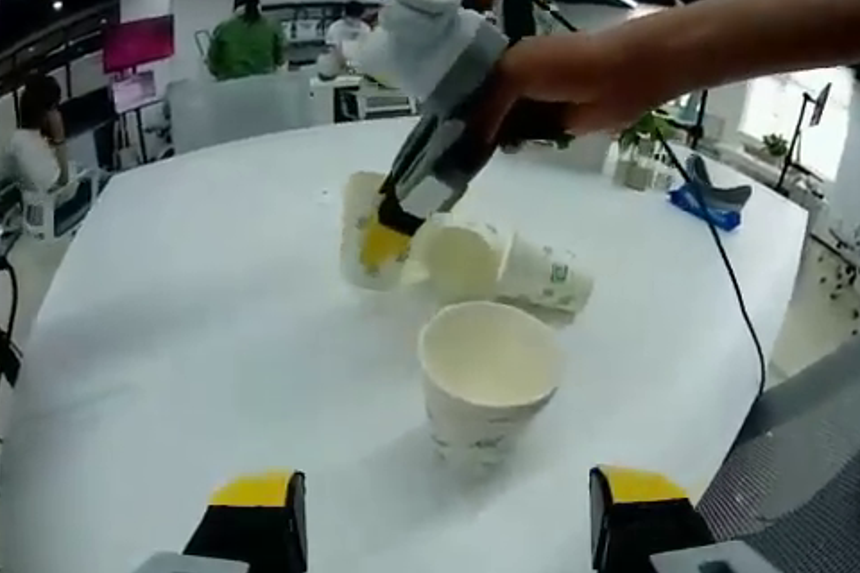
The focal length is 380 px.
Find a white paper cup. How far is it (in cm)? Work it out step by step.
Position in the image: (490, 355)
Edge pixels: (426, 390), (559, 372)
Apparent size = √((559 - 426)² + (390 - 372)²) = 134 px
Real size ≈ 6.9 cm
Depth = focal length × real size / apparent size = 380 × 6.9 / 134 = 19.6 cm
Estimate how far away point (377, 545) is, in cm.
18.5
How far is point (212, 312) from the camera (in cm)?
33.4
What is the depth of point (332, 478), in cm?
21.8
